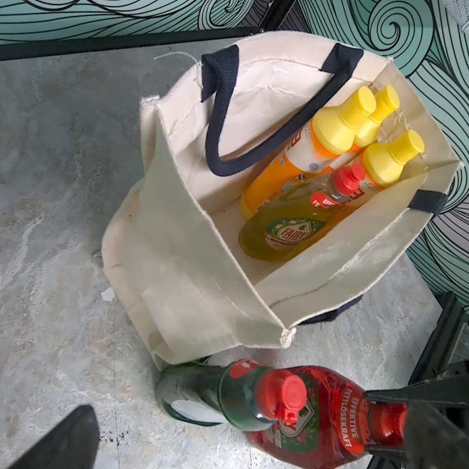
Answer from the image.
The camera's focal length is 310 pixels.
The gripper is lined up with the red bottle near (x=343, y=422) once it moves 81 millimetres right and 168 millimetres down.
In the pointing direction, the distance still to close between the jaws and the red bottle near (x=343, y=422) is 110 millimetres.
